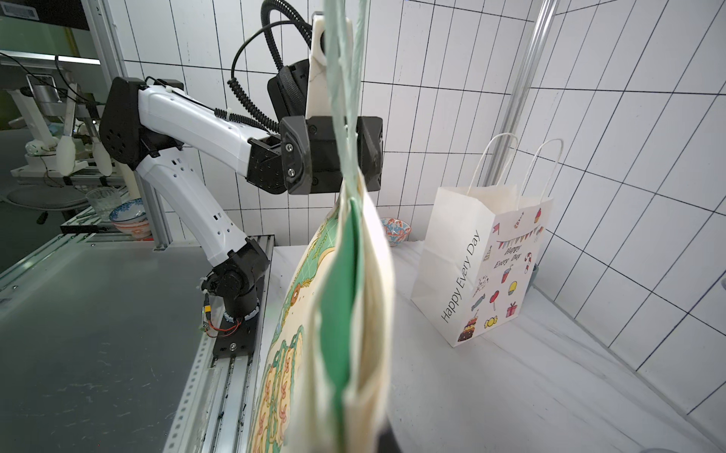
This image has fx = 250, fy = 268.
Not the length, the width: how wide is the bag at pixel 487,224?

23.1cm

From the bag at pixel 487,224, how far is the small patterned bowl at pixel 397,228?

41.3cm

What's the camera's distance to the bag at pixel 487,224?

40.4cm

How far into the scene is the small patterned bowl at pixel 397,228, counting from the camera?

81.0cm

